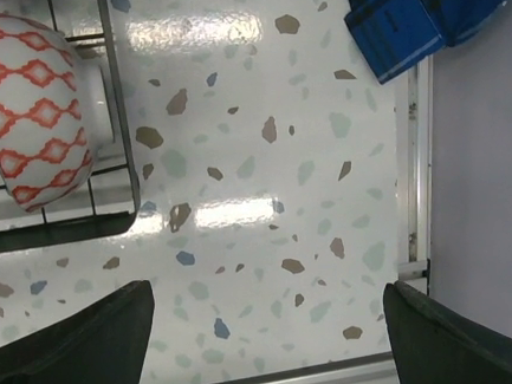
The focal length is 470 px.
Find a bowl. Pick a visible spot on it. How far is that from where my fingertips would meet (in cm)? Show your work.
Where the fingertips would meet: at (266, 286), depth ≈ 14.9 cm
Bowl: at (41, 98), depth ≈ 23.6 cm
Ahead = object depth - fingertip depth = 23.6 - 14.9 = 8.7 cm
Right of the fingertips ≈ -11.5 cm
Down from the fingertips ≈ -8.5 cm
Distance = sqrt(ahead^2 + right^2 + down^2) = sqrt(8.7^2 + (-11.5)^2 + (-8.5)^2) = 16.7 cm
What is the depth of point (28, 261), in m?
0.37
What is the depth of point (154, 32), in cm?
33.8
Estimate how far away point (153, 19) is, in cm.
33.5
